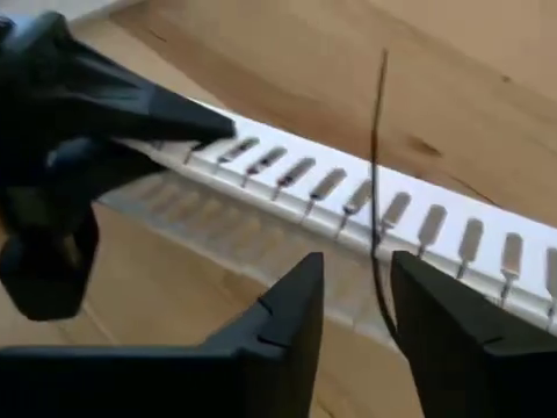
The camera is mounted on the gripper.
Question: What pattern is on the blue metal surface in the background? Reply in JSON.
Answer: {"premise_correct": false, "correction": "The surface in the background is not blue metal; it is light brown and looks like wood, with grain and darker knots."}

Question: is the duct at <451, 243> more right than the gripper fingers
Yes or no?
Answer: yes

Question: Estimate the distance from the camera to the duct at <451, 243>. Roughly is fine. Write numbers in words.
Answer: fourteen centimetres

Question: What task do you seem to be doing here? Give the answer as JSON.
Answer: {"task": "apparently routing a thin dark cable into a white slotted wiring duct"}

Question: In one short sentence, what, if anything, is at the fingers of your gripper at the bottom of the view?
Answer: A thin, dark cable or wire appears to be held at the gripper's fingers.

